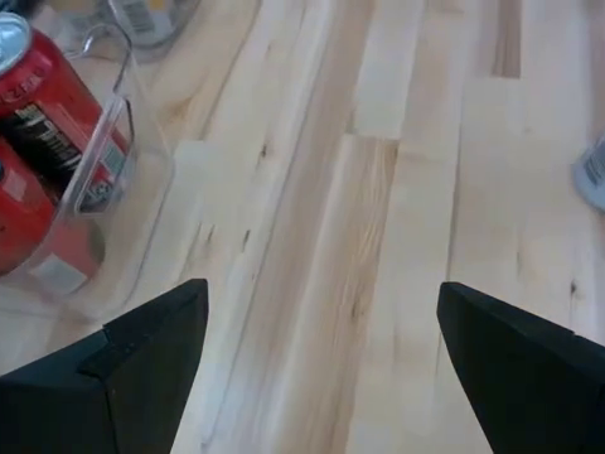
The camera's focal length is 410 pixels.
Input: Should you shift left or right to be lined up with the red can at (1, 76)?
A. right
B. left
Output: B
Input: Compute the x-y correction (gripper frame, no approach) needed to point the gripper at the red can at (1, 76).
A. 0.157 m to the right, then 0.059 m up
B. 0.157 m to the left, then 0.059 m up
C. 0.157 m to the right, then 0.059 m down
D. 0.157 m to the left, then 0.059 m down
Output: B
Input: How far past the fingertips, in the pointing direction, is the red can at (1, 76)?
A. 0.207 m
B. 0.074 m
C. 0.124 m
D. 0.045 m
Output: C
